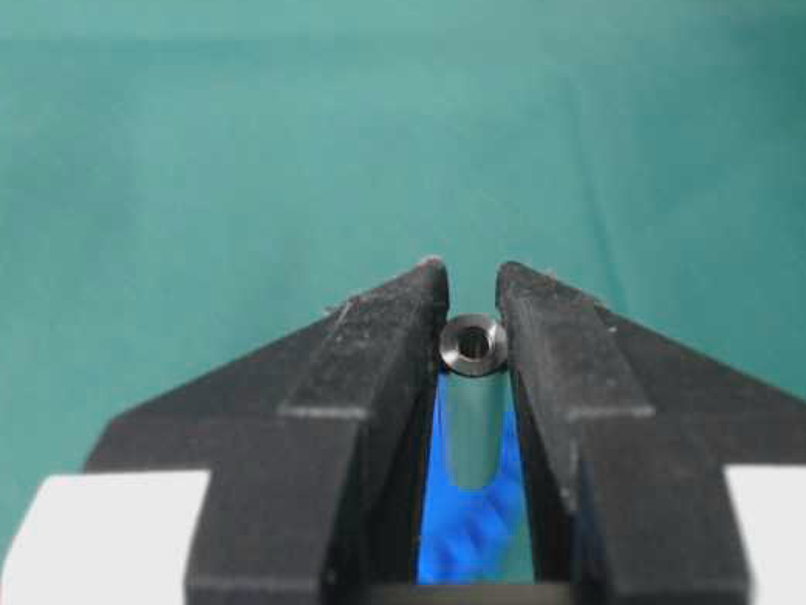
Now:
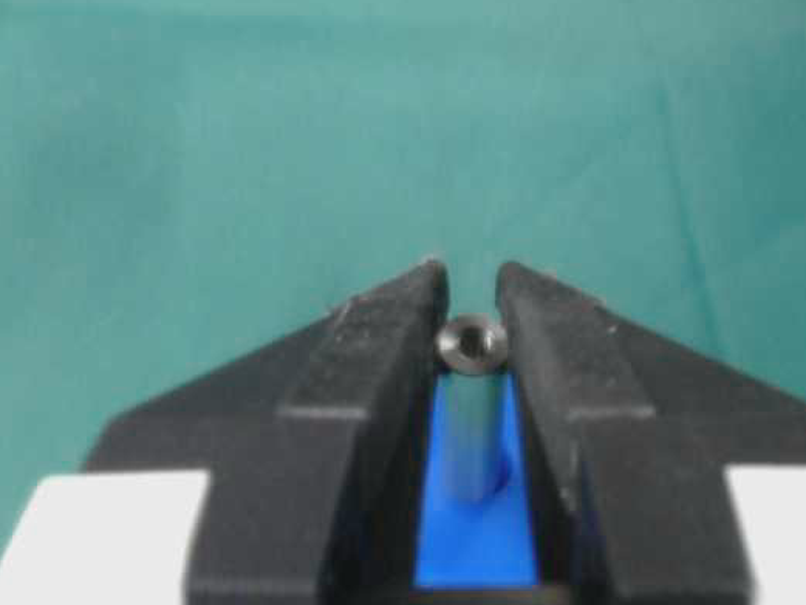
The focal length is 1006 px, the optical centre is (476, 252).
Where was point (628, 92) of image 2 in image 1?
[536, 92]
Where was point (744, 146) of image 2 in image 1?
[643, 132]
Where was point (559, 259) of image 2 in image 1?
[477, 247]
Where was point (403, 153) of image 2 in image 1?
[332, 164]
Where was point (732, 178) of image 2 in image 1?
[632, 162]
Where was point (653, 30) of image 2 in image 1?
[557, 34]
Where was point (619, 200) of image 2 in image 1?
[530, 190]
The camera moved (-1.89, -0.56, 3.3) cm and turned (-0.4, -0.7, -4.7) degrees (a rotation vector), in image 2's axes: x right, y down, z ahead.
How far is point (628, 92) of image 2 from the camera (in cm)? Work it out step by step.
In image 1: (536, 92)
Lens distortion: small
Corrected for the turn = (536, 92) rotated by (0.4, 0.7, 4.7) degrees = (562, 91)
Parallax in x = 562 - 628 = -66 px
Pixels from centre = 562 - 476 = 86 px
Depth = (focal length * move right - pixels from centre * move ahead) / parallax = (1006 * (-1.89) - 86 * 3.3) / (-66) = (-1901.34 - 283.8) / (-66) = -2185.14 / (-66) = 33.1 cm
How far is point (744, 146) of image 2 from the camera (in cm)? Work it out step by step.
In image 1: (643, 132)
Lens distortion: small
Corrected for the turn = (643, 132) rotated by (0.4, 0.7, 4.7) degrees = (665, 139)
Parallax in x = 665 - 744 = -79 px
Pixels from centre = 665 - 476 = 189 px
Depth = (focal length * move right - pixels from centre * move ahead) / parallax = (1006 * (-1.89) - 189 * 3.3) / (-79) = (-1901.34 - 623.7) / (-79) = -2525.04 / (-79) = 32.0 cm
